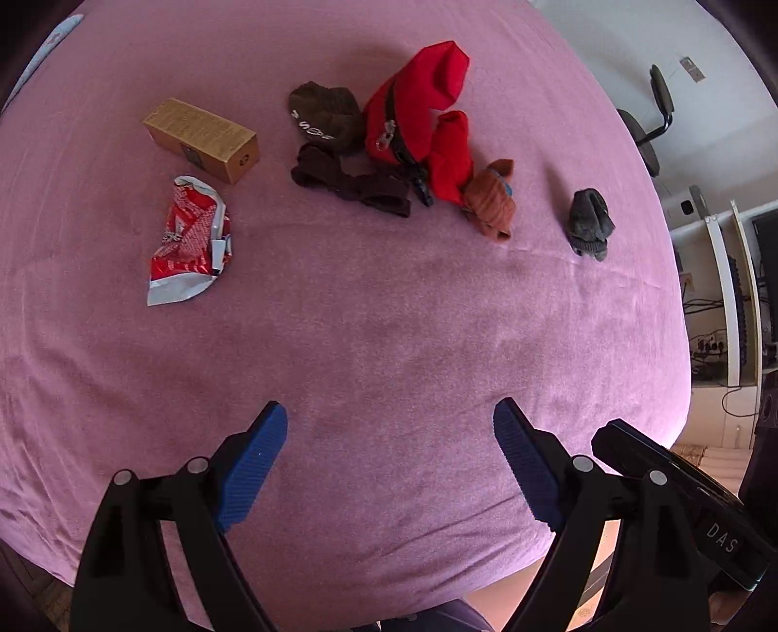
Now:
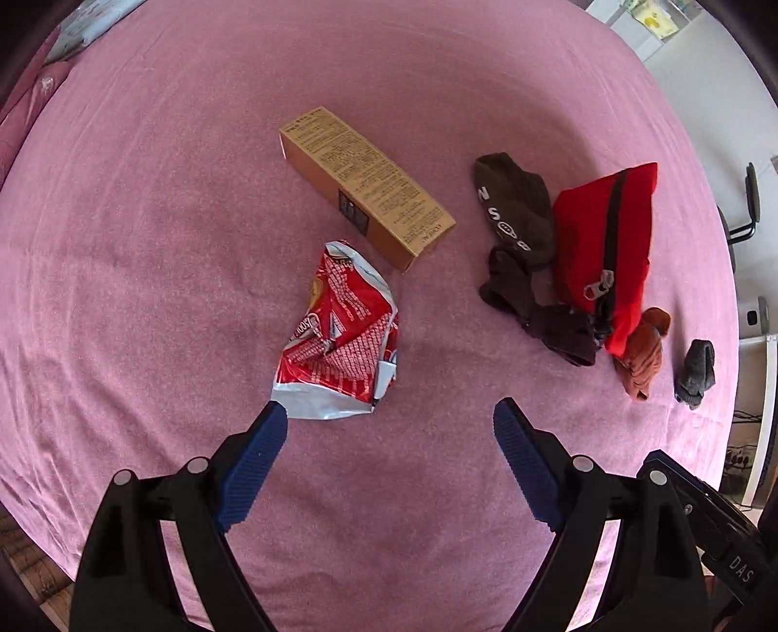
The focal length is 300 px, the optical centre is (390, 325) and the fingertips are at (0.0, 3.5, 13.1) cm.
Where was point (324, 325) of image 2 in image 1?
[173, 226]
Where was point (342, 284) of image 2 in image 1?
[183, 198]
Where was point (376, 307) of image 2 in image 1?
[206, 205]
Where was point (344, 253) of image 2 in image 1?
[185, 180]
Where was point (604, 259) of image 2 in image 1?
[386, 116]
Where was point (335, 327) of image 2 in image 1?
[179, 225]
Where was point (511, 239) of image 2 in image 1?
[319, 137]
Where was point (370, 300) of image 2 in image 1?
[203, 202]
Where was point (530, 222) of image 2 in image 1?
[332, 120]
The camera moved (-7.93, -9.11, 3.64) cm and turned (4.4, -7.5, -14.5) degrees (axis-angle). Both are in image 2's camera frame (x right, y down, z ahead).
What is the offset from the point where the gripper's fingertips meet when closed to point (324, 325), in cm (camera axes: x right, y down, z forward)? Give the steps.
In image 1: (173, 226)
Lens distortion: too large to triangulate
Depth ≈ 15.8 cm
Right of the camera = (x - centre x) · depth / focal length = (324 - 390) · 15.8 / 300 = -3.5 cm
Down from the camera = (y - centre y) · depth / focal length = (325 - 325) · 15.8 / 300 = 0.0 cm
Offset = (right, down, depth) - fingertips = (-3.5, 0.0, 15.8) - (0.0, 3.5, 13.1) = (-3.5, -3.5, 2.7) cm
Would the fingertips close on that exact spot? no
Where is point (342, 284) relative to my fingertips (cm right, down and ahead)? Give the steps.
In image 1: (183, 198)
Lens distortion: too large to triangulate
Depth ≈ 16.1 cm
Right of the camera = (x - centre x) · depth / focal length = (342 - 390) · 16.1 / 300 = -2.6 cm
Down from the camera = (y - centre y) · depth / focal length = (284 - 325) · 16.1 / 300 = -2.2 cm
Offset = (right, down, depth) - fingertips = (-2.6, -2.2, 16.1) - (0.0, 3.5, 13.1) = (-2.6, -5.7, 3.0) cm
Would the fingertips close on that exact spot? no
